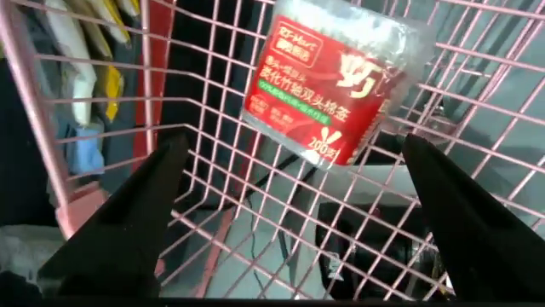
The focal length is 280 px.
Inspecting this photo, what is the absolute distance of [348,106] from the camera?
18.8 cm

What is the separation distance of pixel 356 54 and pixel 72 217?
0.23 m

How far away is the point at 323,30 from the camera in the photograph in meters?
0.18

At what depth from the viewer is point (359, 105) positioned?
18.5 cm

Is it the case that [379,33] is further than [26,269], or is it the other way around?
[26,269]

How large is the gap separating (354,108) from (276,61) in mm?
64

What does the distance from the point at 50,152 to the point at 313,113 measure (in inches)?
7.17

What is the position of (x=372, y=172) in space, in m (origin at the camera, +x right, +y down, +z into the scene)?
(0.245, 0.038, 0.659)

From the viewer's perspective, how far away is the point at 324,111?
0.20 m

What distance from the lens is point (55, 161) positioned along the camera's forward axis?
19.5 cm

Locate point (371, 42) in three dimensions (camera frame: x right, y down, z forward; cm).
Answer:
(6.3, -7.0, 17.1)

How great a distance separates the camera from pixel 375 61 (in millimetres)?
173

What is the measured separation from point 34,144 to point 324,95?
75.9cm

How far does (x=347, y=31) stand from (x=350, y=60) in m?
0.02

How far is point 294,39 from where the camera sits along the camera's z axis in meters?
0.19

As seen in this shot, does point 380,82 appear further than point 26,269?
No

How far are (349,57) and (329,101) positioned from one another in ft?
0.10

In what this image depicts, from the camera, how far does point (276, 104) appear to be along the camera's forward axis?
0.21 metres

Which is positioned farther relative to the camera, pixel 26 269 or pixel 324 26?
pixel 26 269

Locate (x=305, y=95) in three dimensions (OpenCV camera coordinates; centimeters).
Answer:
(2.6, -4.3, 19.8)

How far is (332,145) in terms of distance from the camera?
199mm
